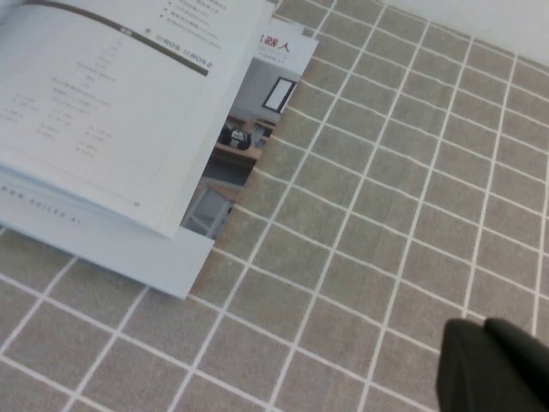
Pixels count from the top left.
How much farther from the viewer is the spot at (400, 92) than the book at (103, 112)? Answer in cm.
13.6 cm.

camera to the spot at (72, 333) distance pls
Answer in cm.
29.1 cm.

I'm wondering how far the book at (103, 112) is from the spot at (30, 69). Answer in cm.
5.3 cm.

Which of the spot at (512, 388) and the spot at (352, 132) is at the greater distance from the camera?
The spot at (352, 132).

